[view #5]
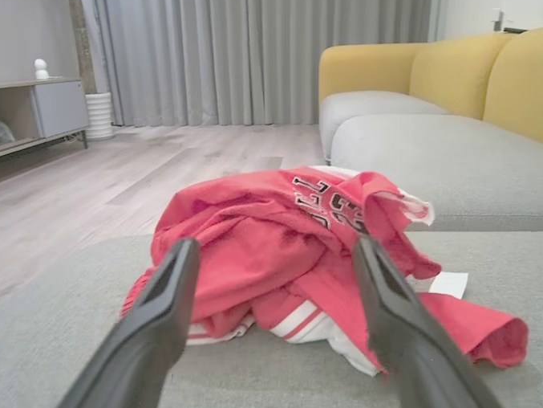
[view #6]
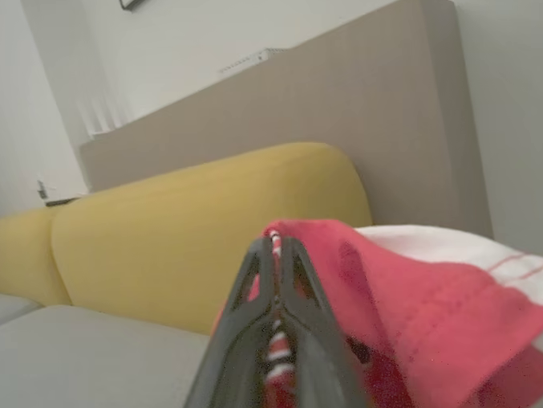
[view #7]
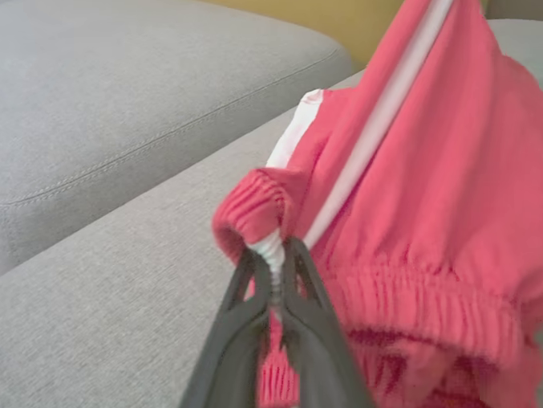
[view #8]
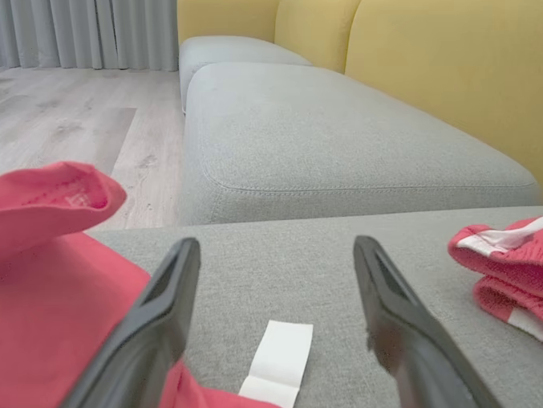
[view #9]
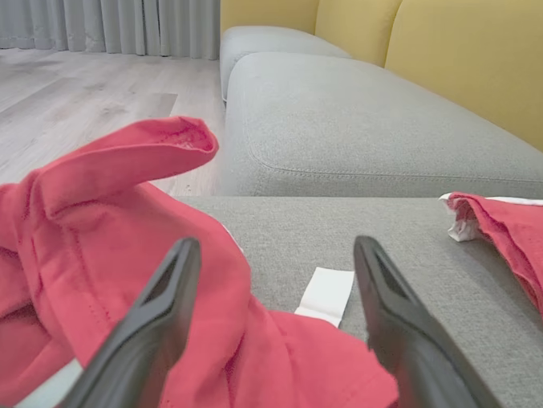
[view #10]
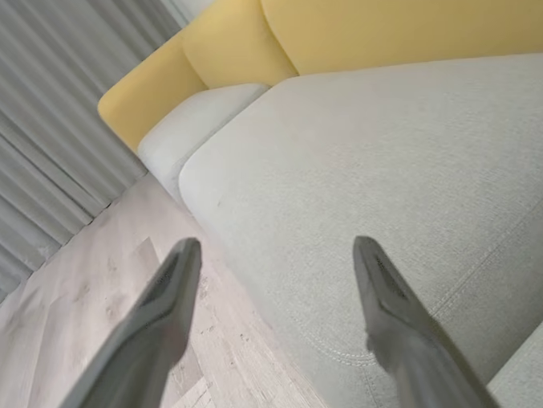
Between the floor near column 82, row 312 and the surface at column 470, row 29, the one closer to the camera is the surface at column 470, row 29.
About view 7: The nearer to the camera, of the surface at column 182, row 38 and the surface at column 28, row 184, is the surface at column 28, row 184.
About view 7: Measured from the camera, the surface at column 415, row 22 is 0.6 ft away.
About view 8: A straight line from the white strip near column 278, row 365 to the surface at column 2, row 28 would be 12.2 ft long.
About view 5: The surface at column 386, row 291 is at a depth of 0.3 ft.
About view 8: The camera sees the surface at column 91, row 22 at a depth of 10.1 ft.
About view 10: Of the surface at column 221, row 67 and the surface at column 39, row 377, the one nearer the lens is the surface at column 39, row 377.
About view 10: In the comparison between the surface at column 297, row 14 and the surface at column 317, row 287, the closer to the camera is the surface at column 317, row 287.
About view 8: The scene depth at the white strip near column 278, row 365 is 0.6 ft.
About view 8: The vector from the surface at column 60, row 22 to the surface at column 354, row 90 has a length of 9.7 ft.
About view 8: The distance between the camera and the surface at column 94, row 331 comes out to 0.5 ft.
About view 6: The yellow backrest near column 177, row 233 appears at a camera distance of 2.9 ft.
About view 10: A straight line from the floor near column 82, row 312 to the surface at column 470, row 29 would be 6.2 ft long.
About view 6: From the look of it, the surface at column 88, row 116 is 5.7 ft from the camera.
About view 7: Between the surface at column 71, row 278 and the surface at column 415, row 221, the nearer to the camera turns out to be the surface at column 415, row 221.
